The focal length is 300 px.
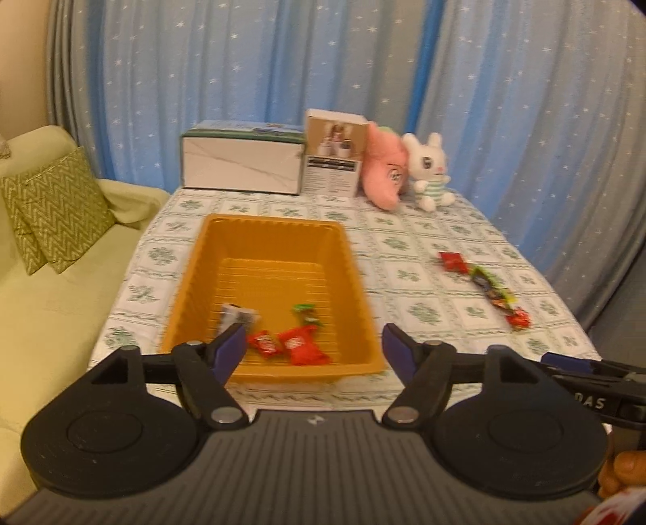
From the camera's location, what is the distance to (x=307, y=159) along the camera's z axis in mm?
646

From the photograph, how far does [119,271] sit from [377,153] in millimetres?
866

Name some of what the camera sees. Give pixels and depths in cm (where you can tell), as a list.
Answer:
- grey packet [236, 317]
- orange tray [202, 259]: 37.2 cm

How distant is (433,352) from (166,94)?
46.26 inches

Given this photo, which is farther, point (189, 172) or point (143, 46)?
point (143, 46)

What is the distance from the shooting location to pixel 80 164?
87.8 cm

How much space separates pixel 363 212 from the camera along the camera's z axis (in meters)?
0.64

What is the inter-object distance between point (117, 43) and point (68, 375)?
1.18 meters

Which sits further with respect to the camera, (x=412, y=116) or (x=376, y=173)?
(x=412, y=116)

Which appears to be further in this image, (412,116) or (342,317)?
(412,116)

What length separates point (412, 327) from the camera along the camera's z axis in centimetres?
39.4

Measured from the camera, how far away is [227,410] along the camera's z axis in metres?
0.06

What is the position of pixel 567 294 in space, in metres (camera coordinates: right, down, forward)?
(1.132, 0.176, 0.992)

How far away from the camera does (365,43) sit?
71.9 centimetres

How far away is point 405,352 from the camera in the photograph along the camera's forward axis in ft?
0.35

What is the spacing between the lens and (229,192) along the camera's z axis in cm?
64.1

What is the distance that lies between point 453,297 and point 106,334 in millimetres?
512

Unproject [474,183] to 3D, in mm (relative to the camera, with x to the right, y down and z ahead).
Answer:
(555, -249, 924)
